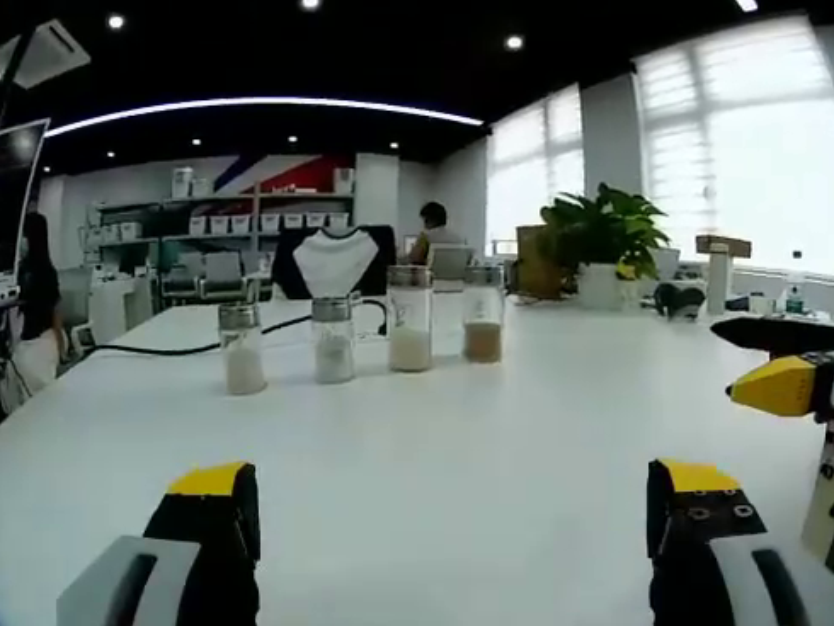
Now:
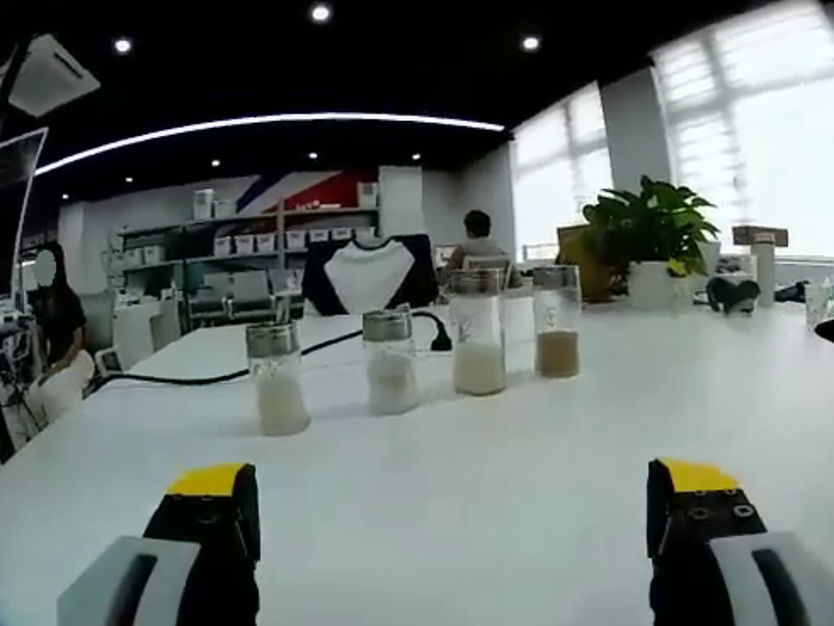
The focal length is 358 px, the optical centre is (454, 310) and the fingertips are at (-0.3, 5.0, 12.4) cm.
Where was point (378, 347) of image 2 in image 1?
[325, 327]
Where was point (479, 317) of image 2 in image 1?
[413, 306]
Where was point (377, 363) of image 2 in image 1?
[323, 340]
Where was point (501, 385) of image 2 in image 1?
[426, 365]
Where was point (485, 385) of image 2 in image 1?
[413, 364]
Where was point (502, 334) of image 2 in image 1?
[431, 322]
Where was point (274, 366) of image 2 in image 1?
[241, 341]
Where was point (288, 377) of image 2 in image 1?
[251, 350]
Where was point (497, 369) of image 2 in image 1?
[425, 352]
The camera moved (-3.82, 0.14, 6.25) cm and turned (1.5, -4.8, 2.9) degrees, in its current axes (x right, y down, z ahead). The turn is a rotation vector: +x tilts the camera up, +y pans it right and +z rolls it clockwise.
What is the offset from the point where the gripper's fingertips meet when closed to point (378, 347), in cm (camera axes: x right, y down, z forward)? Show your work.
In image 1: (325, 327)
Lens distortion: too large to triangulate
Depth: about 29.0 cm
Right of the camera: about -6.3 cm
Down from the camera: about 3.1 cm
Offset = (right, down, depth) - fingertips = (-6.3, 3.1, 29.0) - (-0.3, 5.0, 12.4) = (-6.0, -1.9, 16.6) cm
Would closing now pinch that exact spot? no
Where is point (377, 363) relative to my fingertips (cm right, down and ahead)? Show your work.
In image 1: (323, 340)
Lens distortion: too large to triangulate
Depth: about 29.2 cm
Right of the camera: about -6.5 cm
Down from the camera: about 4.4 cm
Offset = (right, down, depth) - fingertips = (-6.5, 4.4, 29.2) - (-0.3, 5.0, 12.4) = (-6.2, -0.6, 16.8) cm
Would closing now pinch that exact spot? no
